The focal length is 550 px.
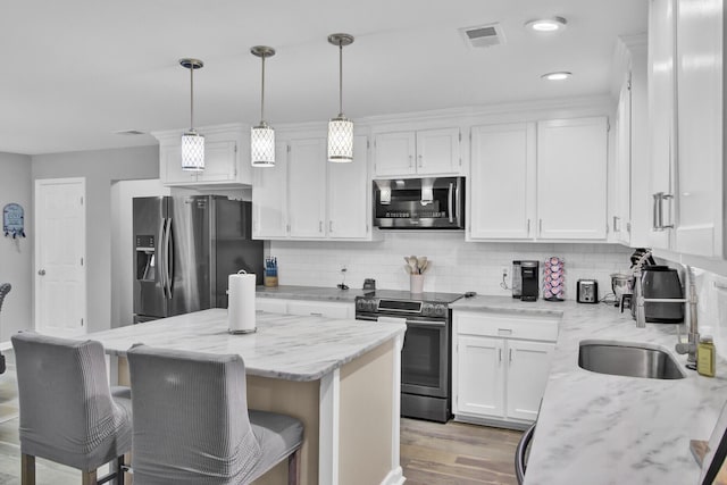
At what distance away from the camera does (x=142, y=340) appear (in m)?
2.57

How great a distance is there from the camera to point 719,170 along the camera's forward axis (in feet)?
2.51

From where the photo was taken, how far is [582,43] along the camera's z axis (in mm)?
2820

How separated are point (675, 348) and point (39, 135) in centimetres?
585

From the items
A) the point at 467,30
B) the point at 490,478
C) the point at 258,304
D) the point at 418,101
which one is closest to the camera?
the point at 467,30

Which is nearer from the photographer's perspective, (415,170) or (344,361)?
(344,361)

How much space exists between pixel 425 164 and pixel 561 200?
1.08 metres

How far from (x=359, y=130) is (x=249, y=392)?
2.82 metres

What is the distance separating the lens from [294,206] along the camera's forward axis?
16.4ft

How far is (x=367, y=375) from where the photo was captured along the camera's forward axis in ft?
8.75

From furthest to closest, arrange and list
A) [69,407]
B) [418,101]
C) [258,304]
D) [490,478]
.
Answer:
[258,304]
[418,101]
[490,478]
[69,407]

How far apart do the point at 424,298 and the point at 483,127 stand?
1.40m

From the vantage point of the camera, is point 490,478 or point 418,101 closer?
point 490,478

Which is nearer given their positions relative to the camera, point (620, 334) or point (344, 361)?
point (344, 361)

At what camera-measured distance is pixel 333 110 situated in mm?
4395

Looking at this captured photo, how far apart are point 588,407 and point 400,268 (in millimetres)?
3275

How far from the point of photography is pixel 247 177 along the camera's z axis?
16.6 feet

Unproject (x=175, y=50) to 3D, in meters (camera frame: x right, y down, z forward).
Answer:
(-1.01, -1.03, 2.96)

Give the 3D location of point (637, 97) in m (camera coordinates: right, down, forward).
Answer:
(1.28, -0.68, 2.57)

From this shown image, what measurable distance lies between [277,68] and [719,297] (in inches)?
100

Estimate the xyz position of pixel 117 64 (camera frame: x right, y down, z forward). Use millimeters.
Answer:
(-1429, -1036, 3199)

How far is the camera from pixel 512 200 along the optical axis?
13.7 ft

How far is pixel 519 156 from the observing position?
4145 millimetres
